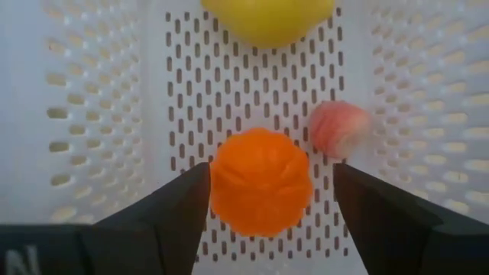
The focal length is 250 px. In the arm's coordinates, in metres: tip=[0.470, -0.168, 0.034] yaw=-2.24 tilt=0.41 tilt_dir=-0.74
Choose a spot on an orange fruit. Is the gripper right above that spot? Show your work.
Orange fruit: pixel (260, 180)
Spot straight below the gripper: (266, 178)
Error right in the picture ≈ -0.003 m
Error up in the picture ≈ -0.001 m
Picture right, in the arm's axes = (cos(yaw), sin(yaw)) = (cos(-2.24), sin(-2.24)) = (-0.620, -0.784)
Picture up, in the arm's axes = (-sin(yaw), cos(yaw)) = (0.784, -0.620)
Move = error right · picture right + error up · picture up = -0.003 · (-0.620, -0.784) + (-0.001) · (0.784, -0.620) = (0.001, 0.003) m
Target = tip + move = (0.470, -0.168) + (0.001, 0.003) = (0.471, -0.165) m
Distance to move = √(0.001² + 0.003²) = 0.003 m
Lined up (within 0.02 m)? 0.003 < 0.02, so yes
